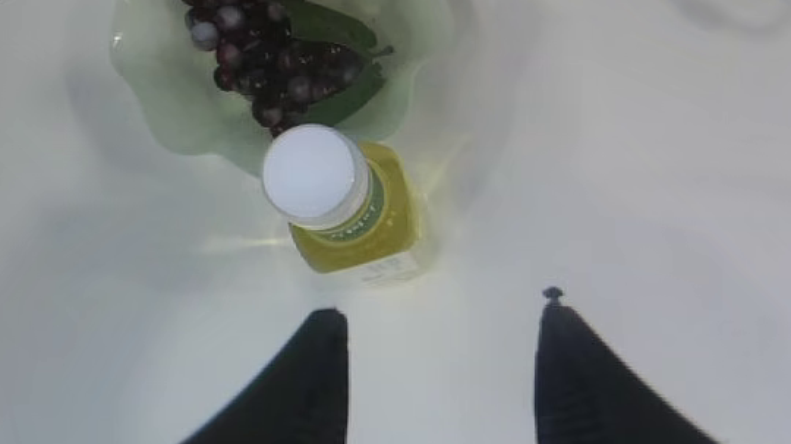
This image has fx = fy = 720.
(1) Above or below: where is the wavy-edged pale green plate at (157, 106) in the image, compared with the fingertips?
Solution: above
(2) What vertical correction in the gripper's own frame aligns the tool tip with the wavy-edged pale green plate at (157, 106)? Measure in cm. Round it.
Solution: 6 down
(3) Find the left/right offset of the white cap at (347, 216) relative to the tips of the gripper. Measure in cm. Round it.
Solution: 4 left
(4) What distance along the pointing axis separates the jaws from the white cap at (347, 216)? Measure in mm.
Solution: 165
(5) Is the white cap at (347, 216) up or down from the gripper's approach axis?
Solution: down
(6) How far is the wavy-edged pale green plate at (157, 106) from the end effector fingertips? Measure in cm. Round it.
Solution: 39
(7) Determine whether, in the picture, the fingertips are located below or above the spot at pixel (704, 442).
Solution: above
